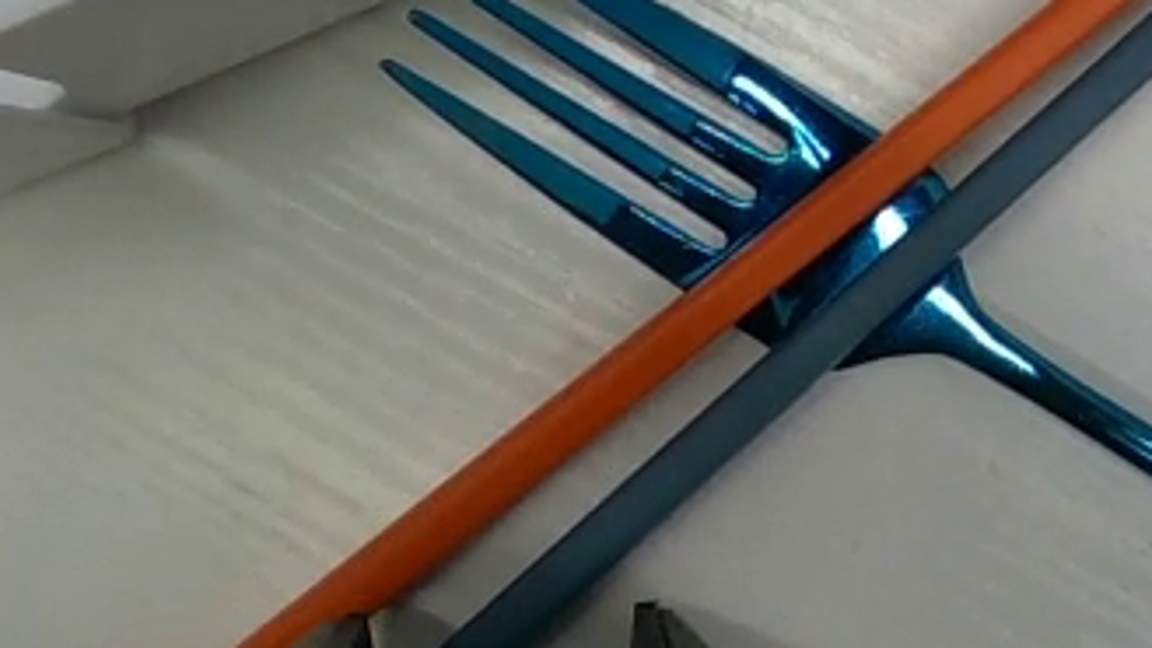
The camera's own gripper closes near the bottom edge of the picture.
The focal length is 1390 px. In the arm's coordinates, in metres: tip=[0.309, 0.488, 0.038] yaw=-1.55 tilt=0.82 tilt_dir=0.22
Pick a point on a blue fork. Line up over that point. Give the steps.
Blue fork: at (943, 324)
Where the gripper would land: (507, 639)
Offset right in the image: about 0.046 m
Offset up in the image: about 0.034 m
Image right, in the arm's axes = (cos(yaw), sin(yaw)) = (cos(-1.55), sin(-1.55)) = (0.021, -1.000)
Image up, in the arm's axes = (-sin(yaw), cos(yaw)) = (1.000, 0.021)
Move = offset right * image right + offset up * image up = 0.046 * (0.021, -1.000) + 0.034 * (1.000, 0.021) = (0.035, -0.045) m
New position = tip + move = (0.309, 0.488) + (0.035, -0.045) = (0.344, 0.443) m
Length of the move = sqrt(0.035^2 + (-0.045)^2) = 0.057 m
Already lined up (within 0.02 m)? 0.057 >= 0.02, so no
